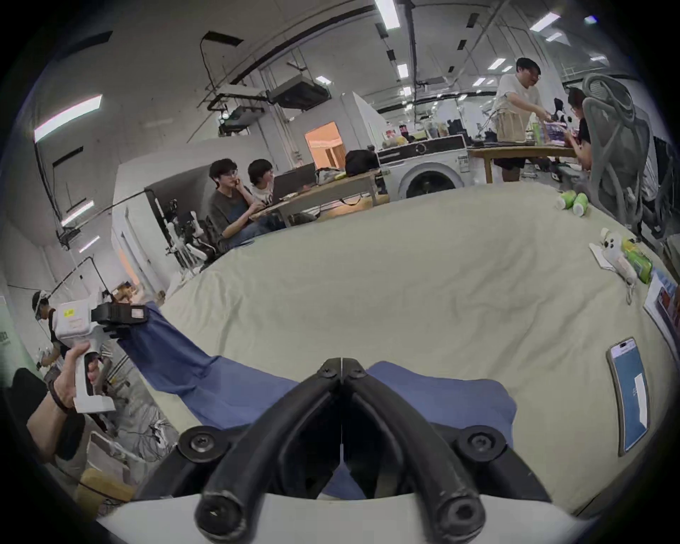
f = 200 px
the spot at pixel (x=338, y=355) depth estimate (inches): 11
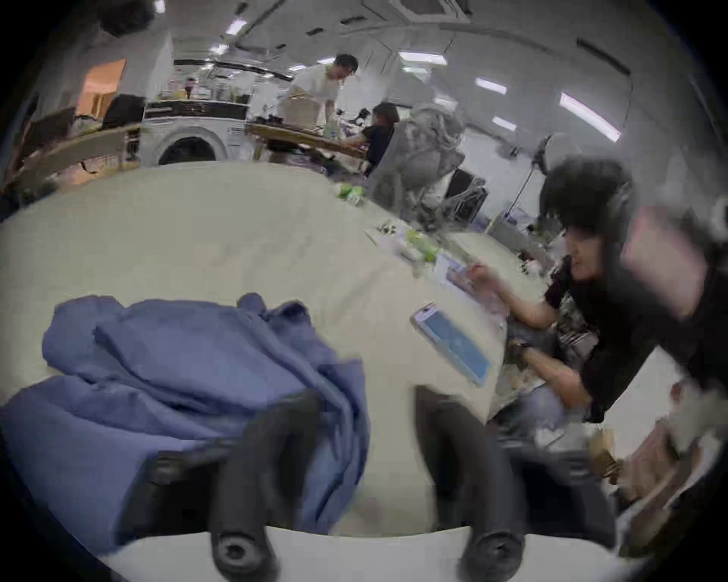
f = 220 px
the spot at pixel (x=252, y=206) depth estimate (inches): 16
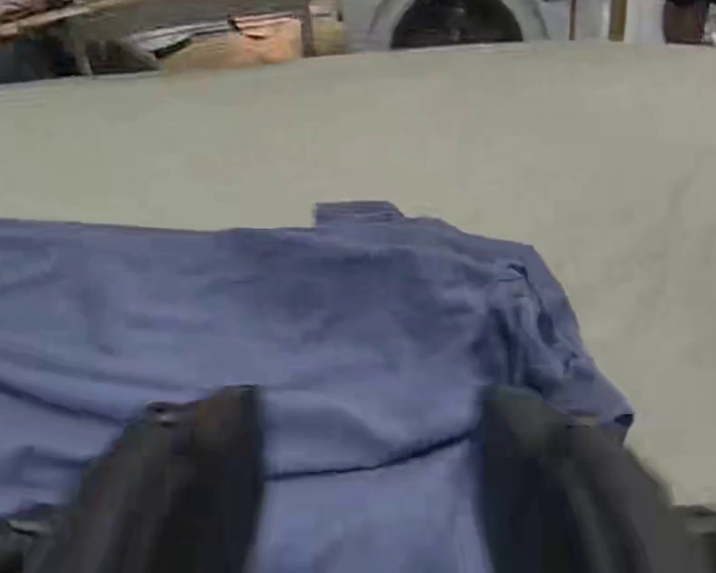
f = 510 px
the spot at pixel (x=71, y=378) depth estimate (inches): 12
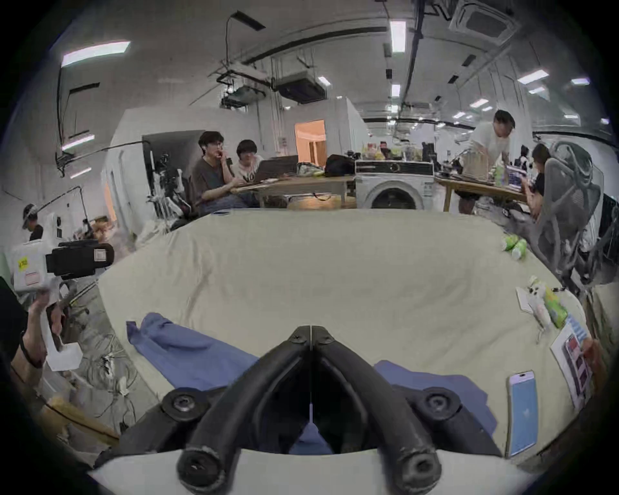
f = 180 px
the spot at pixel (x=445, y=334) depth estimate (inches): 10
